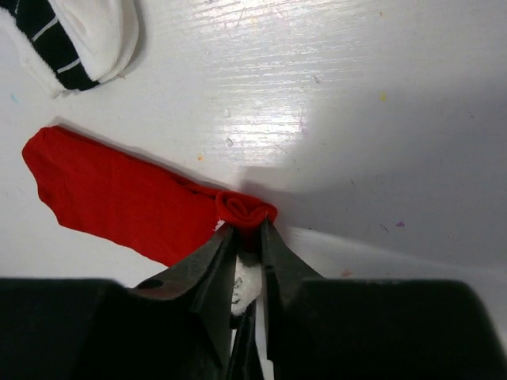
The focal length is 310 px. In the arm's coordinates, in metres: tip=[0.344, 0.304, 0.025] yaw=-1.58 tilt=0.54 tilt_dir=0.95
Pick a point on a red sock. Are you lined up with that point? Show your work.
Red sock: pixel (108, 194)
Going straight down, the gripper lands at: (248, 227)
Gap right in the picture ≈ -0.100 m
Gap up in the picture ≈ -0.011 m, after correcting for the viewing angle (in raw pixels, the point is above the landing spot)
Picture right, in the arm's axes = (cos(yaw), sin(yaw)) = (cos(-1.58), sin(-1.58)) = (-0.009, -1.000)
Picture up, in the arm's axes = (-sin(yaw), cos(yaw)) = (1.000, -0.009)
Move = gap right × picture right + gap up × picture up = -0.100 × (-0.009, -1.000) + (-0.011) × (1.000, -0.009) = (-0.010, 0.100) m
Target = tip + move = (0.344, 0.304) + (-0.010, 0.100) = (0.334, 0.404) m
Length of the move = √((-0.010)² + 0.100²) = 0.100 m
Lined up (within 0.02 m)? 0.100 ≥ 0.02, so no
